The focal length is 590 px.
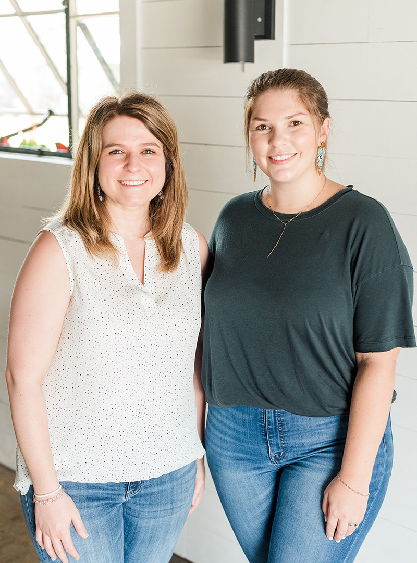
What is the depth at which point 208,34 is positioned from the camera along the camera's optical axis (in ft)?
6.81

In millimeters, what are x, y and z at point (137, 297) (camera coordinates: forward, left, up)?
(1431, 170, -39)

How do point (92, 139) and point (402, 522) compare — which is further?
point (402, 522)

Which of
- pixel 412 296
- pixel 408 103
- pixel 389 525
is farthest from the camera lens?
pixel 389 525

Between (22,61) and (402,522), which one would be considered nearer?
(402,522)

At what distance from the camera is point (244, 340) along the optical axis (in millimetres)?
1501

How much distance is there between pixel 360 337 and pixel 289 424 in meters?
0.29

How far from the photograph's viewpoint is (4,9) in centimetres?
293

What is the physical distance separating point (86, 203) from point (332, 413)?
0.79 m

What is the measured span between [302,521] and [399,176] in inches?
39.4

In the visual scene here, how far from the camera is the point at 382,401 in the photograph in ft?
4.46

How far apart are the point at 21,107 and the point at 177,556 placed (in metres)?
2.35

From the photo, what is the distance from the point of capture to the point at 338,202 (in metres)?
1.43

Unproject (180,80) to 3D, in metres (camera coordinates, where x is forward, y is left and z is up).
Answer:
(2.19, 0.10, 0.74)

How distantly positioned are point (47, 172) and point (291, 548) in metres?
2.02

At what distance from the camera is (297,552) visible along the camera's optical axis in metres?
1.40

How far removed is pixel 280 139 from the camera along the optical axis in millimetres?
1459

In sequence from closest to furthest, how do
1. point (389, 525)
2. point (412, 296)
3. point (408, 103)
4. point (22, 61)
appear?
point (412, 296)
point (408, 103)
point (389, 525)
point (22, 61)

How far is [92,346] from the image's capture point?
4.50 ft

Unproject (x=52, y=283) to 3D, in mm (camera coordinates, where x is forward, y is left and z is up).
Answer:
(1326, 347, -5)

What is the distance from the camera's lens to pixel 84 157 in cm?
148

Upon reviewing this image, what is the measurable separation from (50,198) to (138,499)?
172 cm
